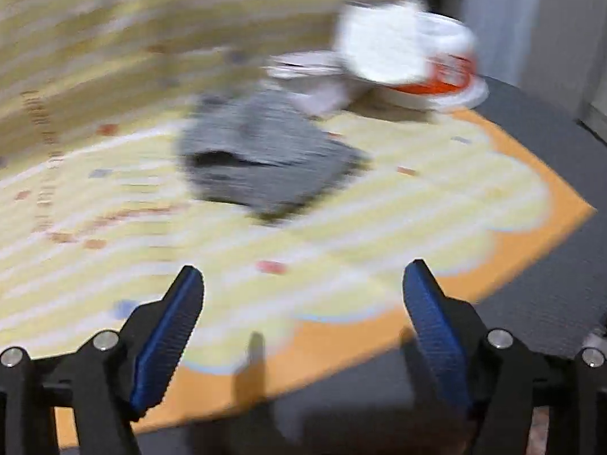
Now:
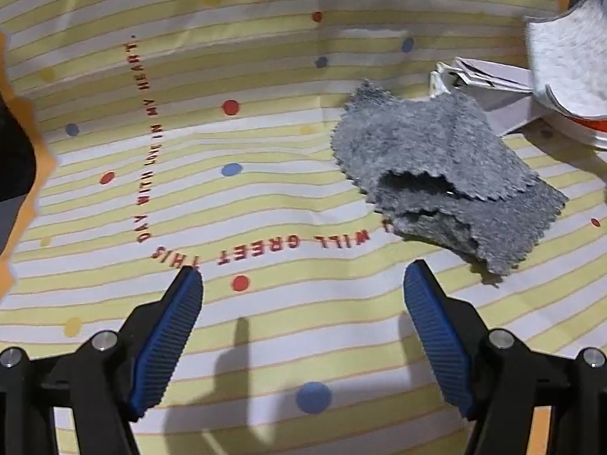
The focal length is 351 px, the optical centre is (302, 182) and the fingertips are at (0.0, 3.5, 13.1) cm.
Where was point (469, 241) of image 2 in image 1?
[249, 195]
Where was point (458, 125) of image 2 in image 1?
[262, 112]
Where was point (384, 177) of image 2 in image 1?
[187, 158]
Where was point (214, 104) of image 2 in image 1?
[95, 129]
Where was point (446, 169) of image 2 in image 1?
[234, 145]
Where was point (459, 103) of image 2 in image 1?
[271, 94]
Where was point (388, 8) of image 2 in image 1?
[211, 30]
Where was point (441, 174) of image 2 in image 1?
[223, 149]
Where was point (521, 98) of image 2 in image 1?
[335, 79]
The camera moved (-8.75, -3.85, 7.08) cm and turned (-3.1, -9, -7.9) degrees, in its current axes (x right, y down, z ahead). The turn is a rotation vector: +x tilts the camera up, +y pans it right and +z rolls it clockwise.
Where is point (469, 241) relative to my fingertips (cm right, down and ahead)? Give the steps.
Match in image 1: (249, 195)
Lens distortion: too large to triangulate
Estimated depth ≈ 16.3 cm
Right of the camera ≈ 8.5 cm
Down from the camera ≈ 3.0 cm
From the fingertips = (right, down, depth) − fingertips = (8.5, 3.0, 16.3) − (0.0, 3.5, 13.1) = (8.5, -0.5, 3.2) cm
Would the fingertips close on that exact spot? no
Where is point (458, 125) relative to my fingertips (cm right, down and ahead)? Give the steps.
Match in image 1: (262, 112)
Lens distortion: too large to triangulate
Estimated depth ≈ 23.4 cm
Right of the camera ≈ 11.3 cm
Down from the camera ≈ -4.1 cm
From the fingertips = (right, down, depth) − fingertips = (11.3, -4.1, 23.4) − (0.0, 3.5, 13.1) = (11.3, -7.6, 10.3) cm
Would the fingertips close on that exact spot? no
